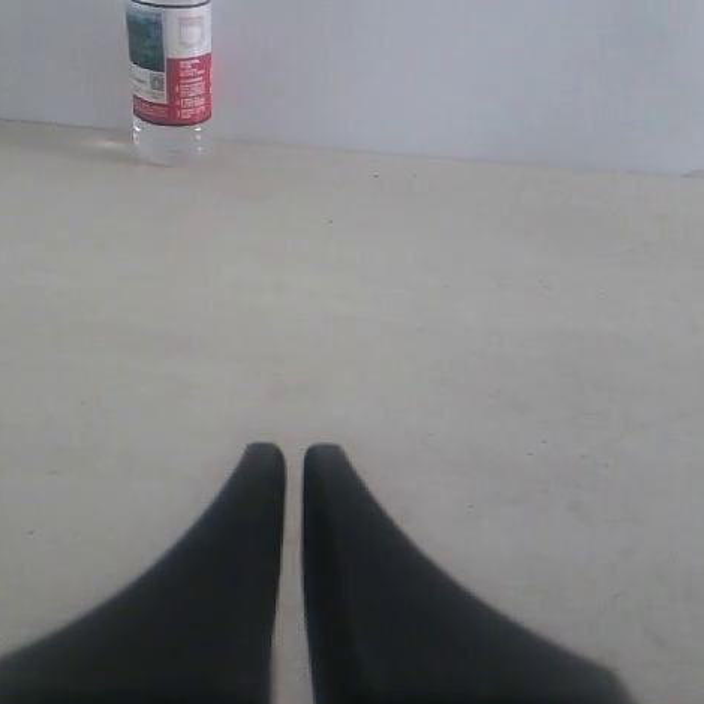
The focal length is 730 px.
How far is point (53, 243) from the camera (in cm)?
50.8
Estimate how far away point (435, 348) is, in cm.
44.3
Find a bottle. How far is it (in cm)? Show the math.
Position in the image: (170, 30)
Edge pixels: (132, 82), (210, 82)
Size in the image = 210 - 132 = 78 px
Actual size ≈ 6.1 cm
Depth = focal length · actual size / size in the image = 730 · 6.1 / 78 = 57.1 cm
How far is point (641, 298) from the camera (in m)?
0.51
